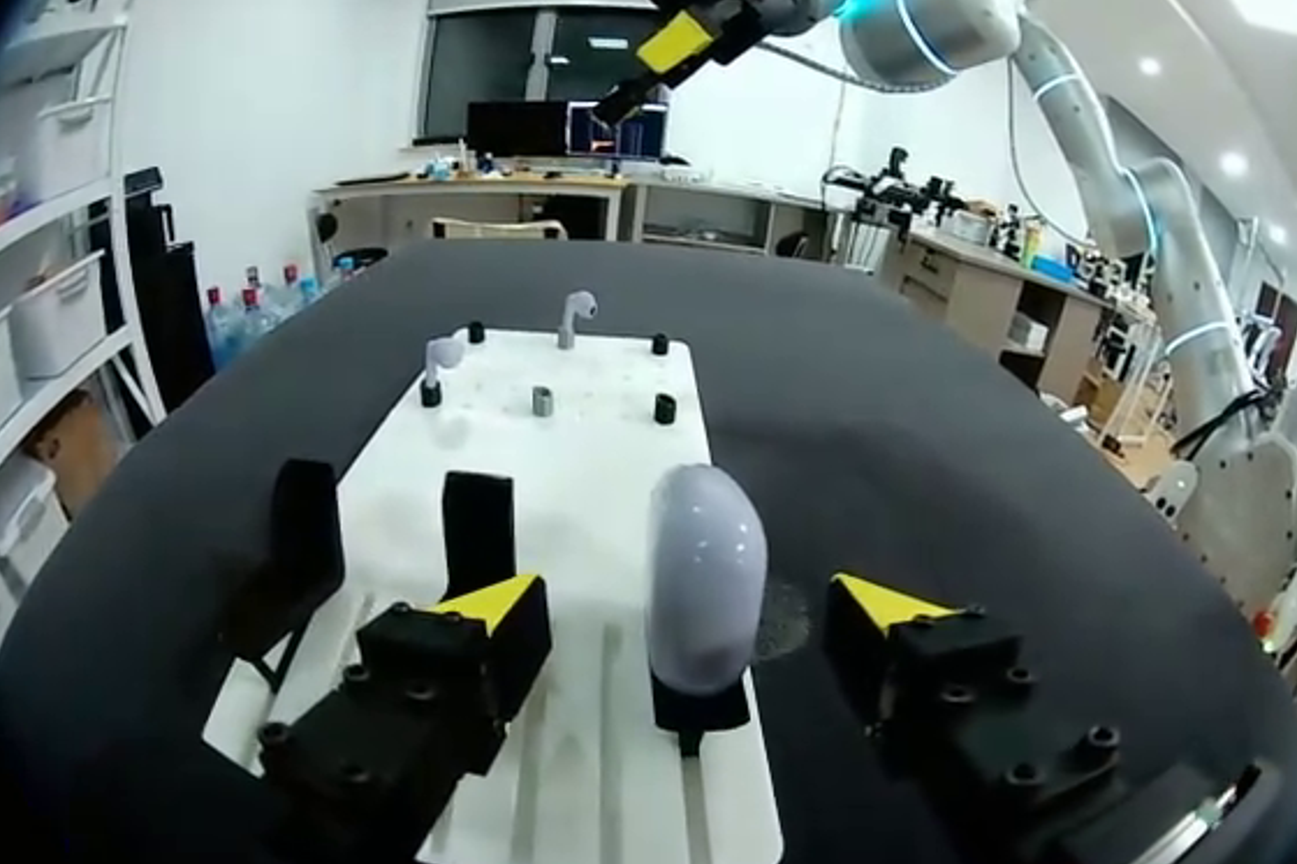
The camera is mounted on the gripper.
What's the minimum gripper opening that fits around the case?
2.3 centimetres
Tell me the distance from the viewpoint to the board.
21.5 centimetres
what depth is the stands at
12.4 centimetres
